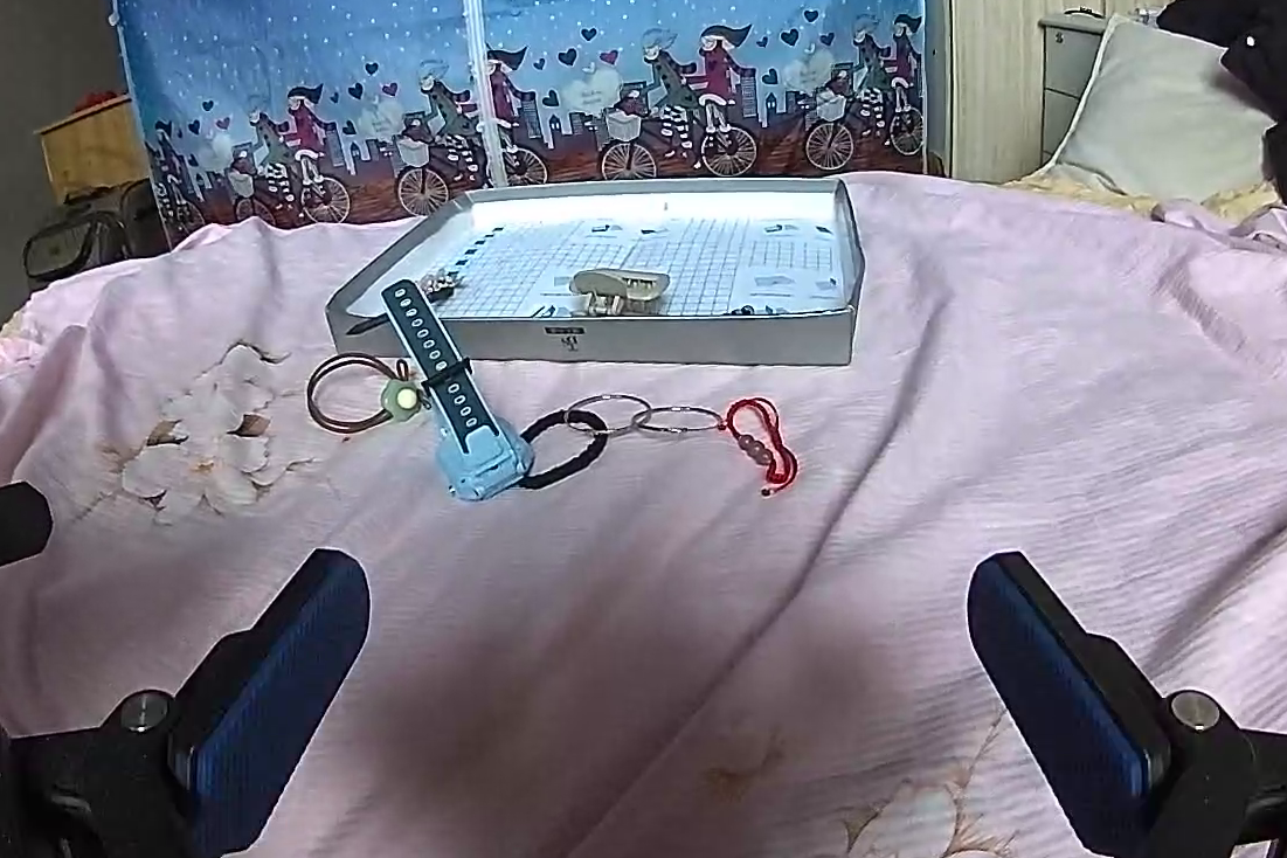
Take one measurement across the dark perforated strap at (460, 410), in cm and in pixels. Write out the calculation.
Real size: about 10.9 cm
Edges: (396, 281), (501, 491)
Apparent size = sqrt((501 - 396)^2 + (491 - 281)^2) = 235 px
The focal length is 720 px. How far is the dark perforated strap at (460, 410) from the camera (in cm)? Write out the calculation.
Distance from the camera = focal length * real size / apparent size = 720 * 10.9 / 235 = 33.4 cm
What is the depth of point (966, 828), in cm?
14.9
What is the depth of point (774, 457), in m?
0.324
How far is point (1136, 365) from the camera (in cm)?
33.6
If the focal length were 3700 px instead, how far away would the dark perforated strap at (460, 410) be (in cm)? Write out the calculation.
Distance from the camera = focal length * real size / apparent size = 3700 * 10.9 / 235 = 171.6 cm
